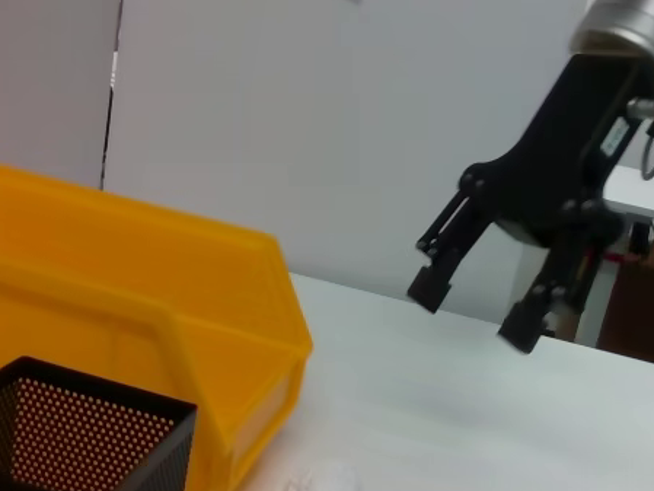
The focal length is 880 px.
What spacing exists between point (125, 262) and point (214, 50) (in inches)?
14.13

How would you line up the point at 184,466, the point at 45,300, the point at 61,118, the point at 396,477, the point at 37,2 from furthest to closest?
the point at 61,118
the point at 37,2
the point at 396,477
the point at 45,300
the point at 184,466

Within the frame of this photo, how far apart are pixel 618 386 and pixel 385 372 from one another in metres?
0.199

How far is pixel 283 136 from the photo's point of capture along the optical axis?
0.842 metres

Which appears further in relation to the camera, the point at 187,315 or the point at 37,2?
the point at 37,2

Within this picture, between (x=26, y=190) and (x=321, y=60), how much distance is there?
0.351m

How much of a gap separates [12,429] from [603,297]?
2.100 m

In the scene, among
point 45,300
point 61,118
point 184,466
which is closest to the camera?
point 184,466

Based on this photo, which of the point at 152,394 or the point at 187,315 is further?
the point at 187,315

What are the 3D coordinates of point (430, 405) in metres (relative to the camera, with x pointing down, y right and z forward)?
(0.112, 0.072, 0.617)

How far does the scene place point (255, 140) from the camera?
84.9 cm

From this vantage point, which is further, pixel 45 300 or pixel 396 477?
pixel 396 477

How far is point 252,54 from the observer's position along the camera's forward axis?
828mm

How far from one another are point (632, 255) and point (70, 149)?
180.1 cm

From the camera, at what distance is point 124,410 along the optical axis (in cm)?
33.4

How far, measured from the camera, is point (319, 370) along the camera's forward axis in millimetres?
641

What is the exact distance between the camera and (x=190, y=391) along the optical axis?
0.395 metres

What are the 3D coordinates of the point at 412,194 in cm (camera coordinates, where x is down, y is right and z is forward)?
(-4.8, 8.0, 82.6)

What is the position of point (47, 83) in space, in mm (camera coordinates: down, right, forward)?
(-131, -226, 741)

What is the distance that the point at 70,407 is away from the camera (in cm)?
34.0

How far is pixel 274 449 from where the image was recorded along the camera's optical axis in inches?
20.69

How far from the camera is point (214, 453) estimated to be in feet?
1.301

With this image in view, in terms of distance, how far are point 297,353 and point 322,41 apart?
38.9cm
